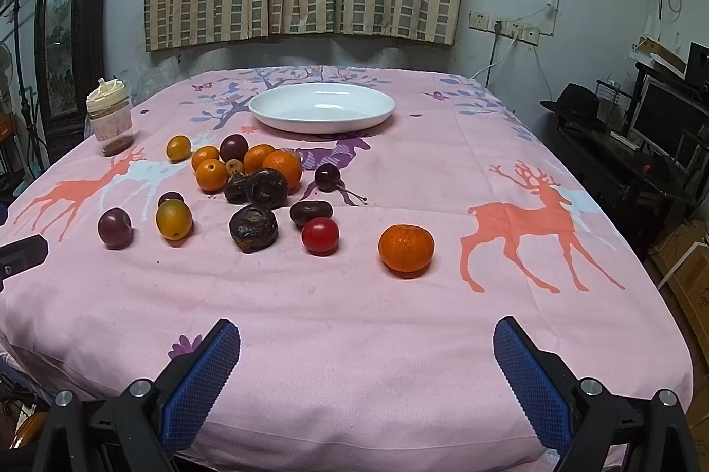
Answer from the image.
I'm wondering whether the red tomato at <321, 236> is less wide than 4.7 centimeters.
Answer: Yes.
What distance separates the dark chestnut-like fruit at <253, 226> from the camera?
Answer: 25.5 centimeters.
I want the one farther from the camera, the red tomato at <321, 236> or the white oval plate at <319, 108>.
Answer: The white oval plate.
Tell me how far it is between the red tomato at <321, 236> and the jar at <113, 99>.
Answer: 45.2 centimeters.
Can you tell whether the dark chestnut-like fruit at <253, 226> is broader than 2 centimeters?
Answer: Yes.
